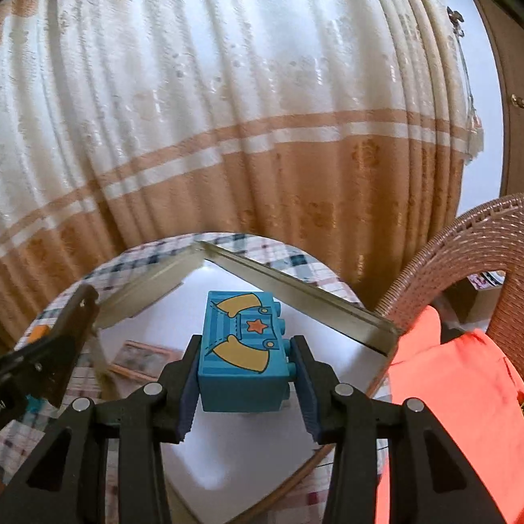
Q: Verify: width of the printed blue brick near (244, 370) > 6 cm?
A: Nope.
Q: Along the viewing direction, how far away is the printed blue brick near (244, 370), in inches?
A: I'd estimate 3.8 in.
